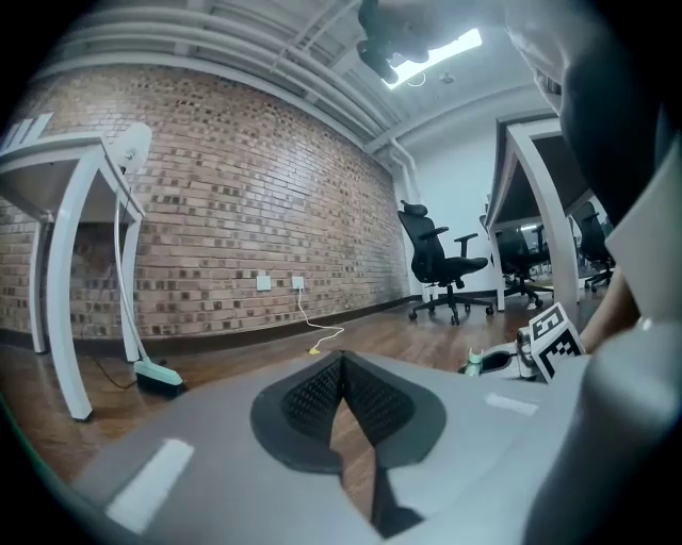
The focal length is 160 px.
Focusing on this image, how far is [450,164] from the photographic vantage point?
6.235 ft

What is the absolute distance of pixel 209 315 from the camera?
73.2cm

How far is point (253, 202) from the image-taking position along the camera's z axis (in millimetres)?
984

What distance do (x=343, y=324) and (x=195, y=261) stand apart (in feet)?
3.81

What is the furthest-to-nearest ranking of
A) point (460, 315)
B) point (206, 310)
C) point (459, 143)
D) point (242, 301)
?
point (459, 143) → point (460, 315) → point (242, 301) → point (206, 310)

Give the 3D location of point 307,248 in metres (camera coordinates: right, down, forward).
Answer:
(-0.257, -0.176, 1.254)

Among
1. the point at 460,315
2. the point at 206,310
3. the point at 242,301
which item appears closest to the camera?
the point at 206,310

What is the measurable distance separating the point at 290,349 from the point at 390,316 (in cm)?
100.9

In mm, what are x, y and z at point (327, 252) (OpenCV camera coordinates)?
(-107, -157, 1397)

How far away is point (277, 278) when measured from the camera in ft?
3.46

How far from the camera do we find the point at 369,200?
199.9 centimetres

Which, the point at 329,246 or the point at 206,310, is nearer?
the point at 206,310

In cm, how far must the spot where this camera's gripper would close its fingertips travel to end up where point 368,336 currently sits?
91.7

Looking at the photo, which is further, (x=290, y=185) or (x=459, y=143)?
(x=459, y=143)

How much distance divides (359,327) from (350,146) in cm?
228.7

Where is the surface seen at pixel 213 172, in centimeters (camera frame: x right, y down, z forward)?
(-82.7, -64.3, 79.5)

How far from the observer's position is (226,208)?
85.7cm

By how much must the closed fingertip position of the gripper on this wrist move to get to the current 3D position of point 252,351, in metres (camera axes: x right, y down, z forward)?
(-0.484, 0.388, 0.645)

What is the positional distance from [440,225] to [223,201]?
2537 mm

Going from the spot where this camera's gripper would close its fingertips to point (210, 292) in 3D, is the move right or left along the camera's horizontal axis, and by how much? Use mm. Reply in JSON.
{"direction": "left", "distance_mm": 733}

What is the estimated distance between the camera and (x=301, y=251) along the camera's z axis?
1212 mm

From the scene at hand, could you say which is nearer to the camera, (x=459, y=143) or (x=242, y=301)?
(x=242, y=301)

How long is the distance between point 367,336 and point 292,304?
1.815ft

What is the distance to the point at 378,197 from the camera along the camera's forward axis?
86.29 inches

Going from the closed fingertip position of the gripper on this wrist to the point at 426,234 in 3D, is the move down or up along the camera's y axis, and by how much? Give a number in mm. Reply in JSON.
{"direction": "up", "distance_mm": 316}

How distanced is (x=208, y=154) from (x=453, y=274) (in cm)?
193.4

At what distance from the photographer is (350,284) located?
1.53 meters
